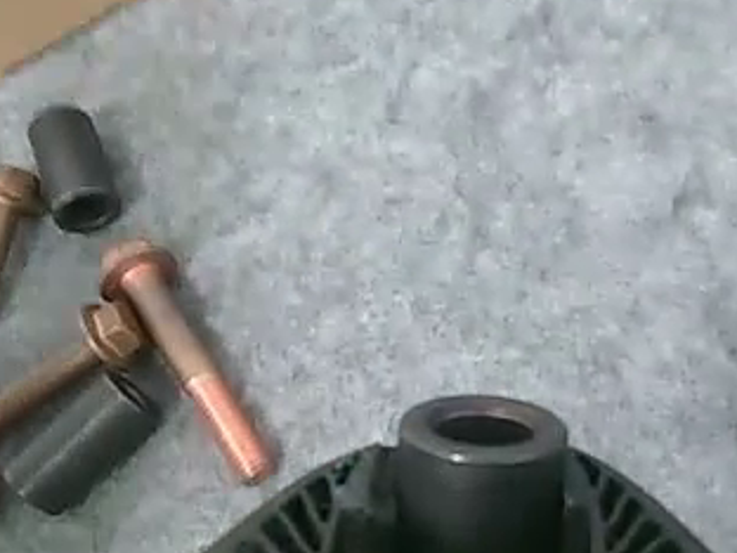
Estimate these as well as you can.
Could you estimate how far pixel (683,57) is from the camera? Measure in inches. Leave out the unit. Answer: 10.5
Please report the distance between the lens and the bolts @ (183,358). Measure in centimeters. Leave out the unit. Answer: 27.4
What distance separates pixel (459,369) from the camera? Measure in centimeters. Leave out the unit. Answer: 25.5
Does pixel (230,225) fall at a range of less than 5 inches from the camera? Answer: no
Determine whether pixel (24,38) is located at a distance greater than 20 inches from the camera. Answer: no
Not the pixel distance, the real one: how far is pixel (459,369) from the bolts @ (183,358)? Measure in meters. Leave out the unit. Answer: 0.069
